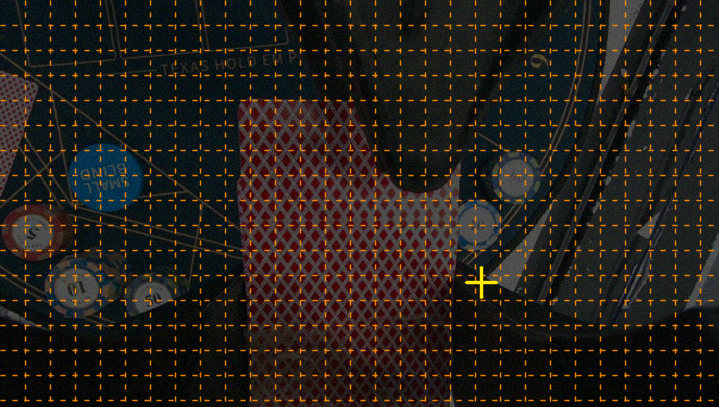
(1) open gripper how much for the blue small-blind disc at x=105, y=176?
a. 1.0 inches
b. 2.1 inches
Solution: b
